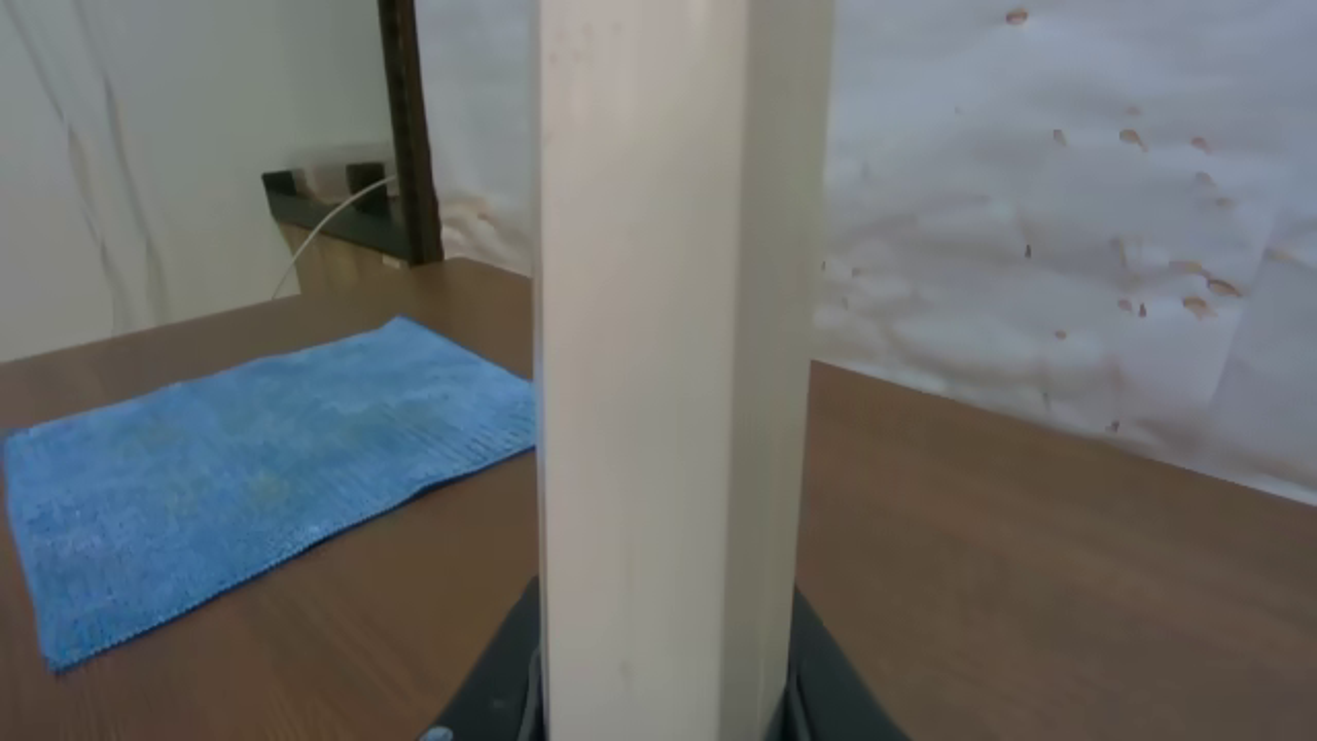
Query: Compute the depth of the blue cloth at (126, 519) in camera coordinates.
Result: ~37.8 cm
